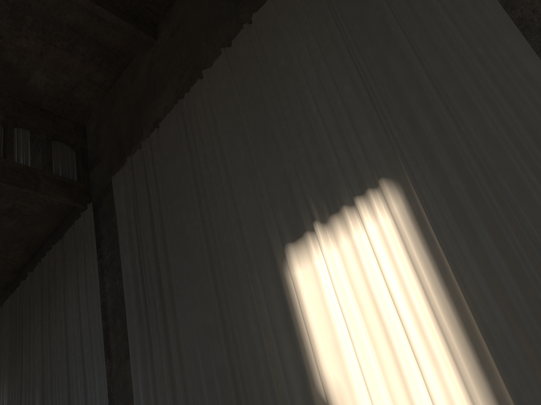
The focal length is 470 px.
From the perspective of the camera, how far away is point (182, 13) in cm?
1078

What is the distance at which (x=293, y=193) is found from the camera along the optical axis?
664 cm

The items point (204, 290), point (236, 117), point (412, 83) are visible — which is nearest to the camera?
point (412, 83)

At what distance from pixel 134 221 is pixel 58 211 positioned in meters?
3.96

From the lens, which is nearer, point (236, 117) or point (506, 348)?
point (506, 348)

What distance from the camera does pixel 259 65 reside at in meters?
8.04

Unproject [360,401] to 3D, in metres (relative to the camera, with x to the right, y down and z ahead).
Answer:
(1.00, 2.21, 5.01)

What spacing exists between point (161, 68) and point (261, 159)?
15.6 feet

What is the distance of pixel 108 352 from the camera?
9.41m

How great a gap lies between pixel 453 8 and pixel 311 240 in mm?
3125

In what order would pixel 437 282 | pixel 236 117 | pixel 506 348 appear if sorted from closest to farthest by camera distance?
pixel 506 348 < pixel 437 282 < pixel 236 117

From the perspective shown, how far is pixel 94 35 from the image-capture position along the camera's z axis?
37.0ft

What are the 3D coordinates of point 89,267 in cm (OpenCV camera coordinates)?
(-408, 147, 1059)

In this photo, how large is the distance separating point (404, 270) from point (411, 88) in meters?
2.19

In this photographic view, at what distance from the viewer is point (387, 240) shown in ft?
17.6

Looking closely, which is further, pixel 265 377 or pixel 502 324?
pixel 265 377

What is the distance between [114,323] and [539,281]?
8014 mm

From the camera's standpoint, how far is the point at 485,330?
429cm

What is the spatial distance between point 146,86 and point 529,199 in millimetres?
8868

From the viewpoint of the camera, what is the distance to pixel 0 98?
460 inches

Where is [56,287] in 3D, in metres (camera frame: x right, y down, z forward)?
(-5.36, 2.12, 11.66)

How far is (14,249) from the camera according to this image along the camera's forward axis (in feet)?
43.4

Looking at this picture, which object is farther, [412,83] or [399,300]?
[412,83]
